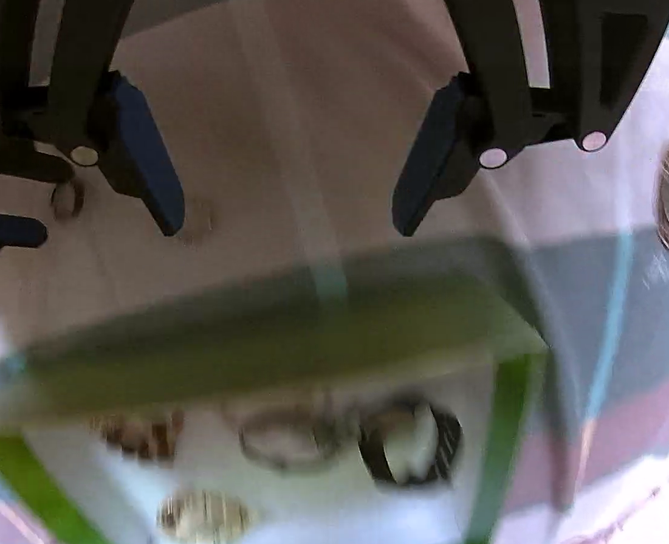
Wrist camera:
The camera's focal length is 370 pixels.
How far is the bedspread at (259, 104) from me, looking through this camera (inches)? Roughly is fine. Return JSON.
{"result_in": 6}
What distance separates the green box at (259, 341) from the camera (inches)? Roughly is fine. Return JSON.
{"result_in": 6}
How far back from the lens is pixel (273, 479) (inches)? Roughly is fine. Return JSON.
{"result_in": 9}
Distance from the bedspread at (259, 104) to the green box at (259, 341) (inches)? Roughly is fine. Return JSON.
{"result_in": 4}
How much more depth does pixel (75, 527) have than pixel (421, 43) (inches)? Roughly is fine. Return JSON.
{"result_in": 1}
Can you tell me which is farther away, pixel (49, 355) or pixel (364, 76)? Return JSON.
{"result": "pixel (49, 355)"}
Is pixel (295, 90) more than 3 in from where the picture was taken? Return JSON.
{"result": true}
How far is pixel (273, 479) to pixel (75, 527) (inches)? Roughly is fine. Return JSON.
{"result_in": 6}
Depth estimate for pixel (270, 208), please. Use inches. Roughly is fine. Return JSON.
{"result_in": 6}
